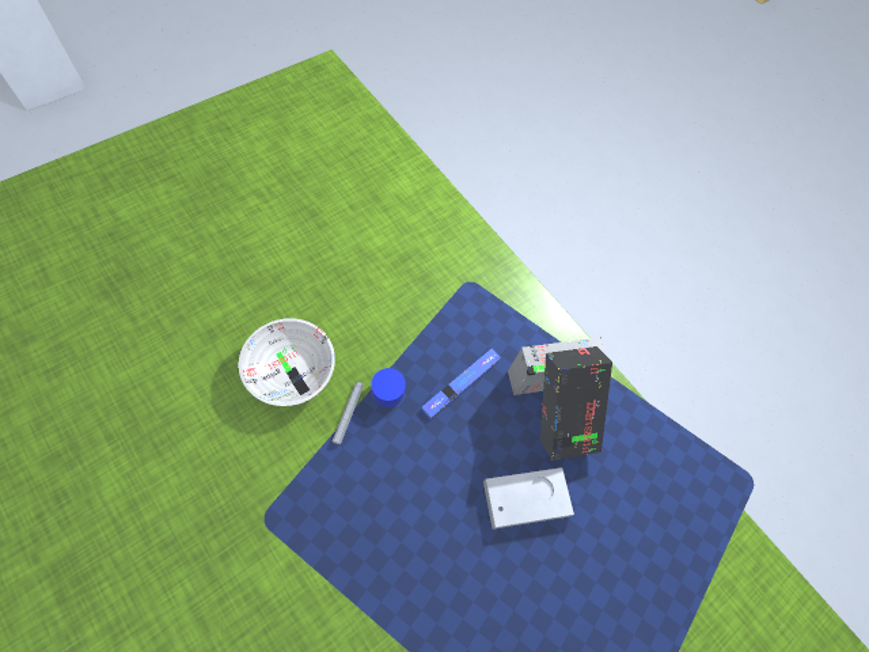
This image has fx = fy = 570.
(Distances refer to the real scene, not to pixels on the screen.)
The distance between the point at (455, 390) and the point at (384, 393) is 8.5 cm.
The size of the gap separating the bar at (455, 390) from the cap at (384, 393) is 2.4 cm.
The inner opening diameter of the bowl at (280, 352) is 9.8 cm.
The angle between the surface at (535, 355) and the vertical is 90°.
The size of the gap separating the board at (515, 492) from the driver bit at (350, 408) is 16.1 cm.
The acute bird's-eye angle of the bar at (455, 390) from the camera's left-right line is 42°.
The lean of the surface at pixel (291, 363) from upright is 90°.
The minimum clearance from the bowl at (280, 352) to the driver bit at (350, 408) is 3.1 cm.
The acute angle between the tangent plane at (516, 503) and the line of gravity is 90°.
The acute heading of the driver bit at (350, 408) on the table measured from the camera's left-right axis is 73°.
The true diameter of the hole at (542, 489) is 2.5 cm.
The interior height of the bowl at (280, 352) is 2.4 cm.
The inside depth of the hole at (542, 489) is 0.3 cm.
